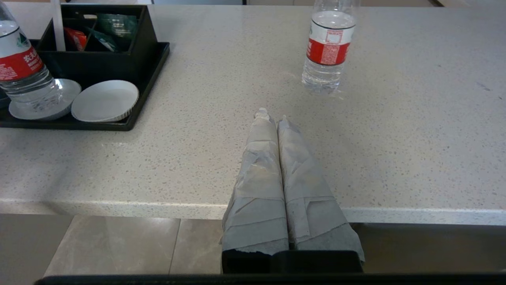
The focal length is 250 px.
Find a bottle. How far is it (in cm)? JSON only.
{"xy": [333, 18], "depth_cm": 36.2}
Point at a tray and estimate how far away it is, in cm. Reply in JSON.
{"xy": [65, 123], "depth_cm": 38.6}
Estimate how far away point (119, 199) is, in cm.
31.6
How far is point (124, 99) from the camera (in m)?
0.41
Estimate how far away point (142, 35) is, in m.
0.45
